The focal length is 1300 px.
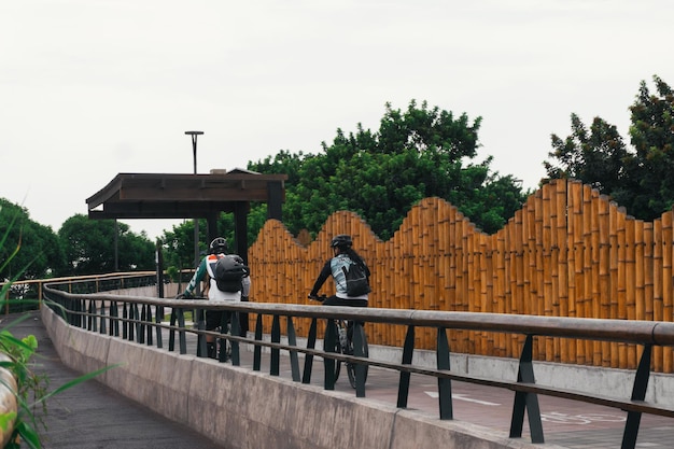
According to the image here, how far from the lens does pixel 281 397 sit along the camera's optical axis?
1096 centimetres

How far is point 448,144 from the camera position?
58.7m

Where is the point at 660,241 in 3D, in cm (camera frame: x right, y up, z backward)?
(331, -18, -1330)

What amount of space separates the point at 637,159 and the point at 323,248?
84.0 feet

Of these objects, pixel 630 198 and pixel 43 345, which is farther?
pixel 630 198

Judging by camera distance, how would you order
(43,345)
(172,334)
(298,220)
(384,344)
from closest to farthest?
1. (172,334)
2. (384,344)
3. (43,345)
4. (298,220)

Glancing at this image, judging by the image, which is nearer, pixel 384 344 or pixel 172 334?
pixel 172 334

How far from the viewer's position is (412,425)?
7.93 metres

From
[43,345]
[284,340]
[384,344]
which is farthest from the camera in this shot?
[43,345]

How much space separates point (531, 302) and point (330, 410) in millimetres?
6430

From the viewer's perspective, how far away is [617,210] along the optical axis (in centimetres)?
1390

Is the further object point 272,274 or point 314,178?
point 314,178

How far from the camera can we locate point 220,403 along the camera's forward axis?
42.1 feet

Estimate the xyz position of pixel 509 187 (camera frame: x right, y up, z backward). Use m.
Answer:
(9.25, 1.96, -69.56)

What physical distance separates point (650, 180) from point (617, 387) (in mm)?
31899

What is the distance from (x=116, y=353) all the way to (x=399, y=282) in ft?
14.7

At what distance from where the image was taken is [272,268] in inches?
992

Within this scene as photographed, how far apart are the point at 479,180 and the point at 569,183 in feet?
140

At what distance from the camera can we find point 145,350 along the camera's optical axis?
56.6ft

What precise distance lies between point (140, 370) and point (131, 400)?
0.51 meters

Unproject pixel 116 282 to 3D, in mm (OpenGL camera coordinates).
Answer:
(-11560, -3052, -68250)

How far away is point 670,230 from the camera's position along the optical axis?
13070 mm

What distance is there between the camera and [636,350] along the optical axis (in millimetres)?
13328
